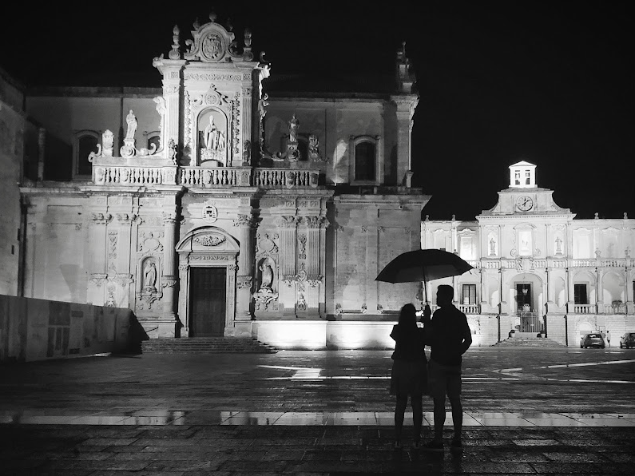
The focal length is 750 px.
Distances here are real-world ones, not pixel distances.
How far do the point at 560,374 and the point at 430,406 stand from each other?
9.84m

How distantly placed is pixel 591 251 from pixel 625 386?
54780mm

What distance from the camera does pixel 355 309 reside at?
1572 inches

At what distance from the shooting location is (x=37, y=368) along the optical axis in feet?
73.2

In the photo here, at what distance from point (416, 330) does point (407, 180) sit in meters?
32.5

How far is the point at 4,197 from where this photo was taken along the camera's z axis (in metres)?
38.4

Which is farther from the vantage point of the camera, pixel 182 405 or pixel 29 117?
pixel 29 117

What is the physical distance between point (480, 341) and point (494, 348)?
50.9ft

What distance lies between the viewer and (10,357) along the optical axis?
23.8 m

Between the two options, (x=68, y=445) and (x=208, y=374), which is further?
(x=208, y=374)

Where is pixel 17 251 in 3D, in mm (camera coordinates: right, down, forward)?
(-15725, 733, 39259)

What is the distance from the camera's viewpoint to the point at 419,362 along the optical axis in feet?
30.9

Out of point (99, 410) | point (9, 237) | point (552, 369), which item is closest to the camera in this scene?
point (99, 410)

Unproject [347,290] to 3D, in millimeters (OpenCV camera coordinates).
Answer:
(1588, 2810, 40155)

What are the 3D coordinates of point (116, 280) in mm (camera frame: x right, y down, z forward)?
(-10172, 2159, 37787)

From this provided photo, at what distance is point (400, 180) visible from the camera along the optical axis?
138 feet

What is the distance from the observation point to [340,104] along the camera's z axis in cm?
4291

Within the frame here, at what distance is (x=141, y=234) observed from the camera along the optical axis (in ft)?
126

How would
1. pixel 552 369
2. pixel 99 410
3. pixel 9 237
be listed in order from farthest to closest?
pixel 9 237 → pixel 552 369 → pixel 99 410

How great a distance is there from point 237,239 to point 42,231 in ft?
34.6

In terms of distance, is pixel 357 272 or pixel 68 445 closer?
pixel 68 445

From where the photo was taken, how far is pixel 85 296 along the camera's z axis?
38913mm

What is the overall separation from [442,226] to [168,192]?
38.3m
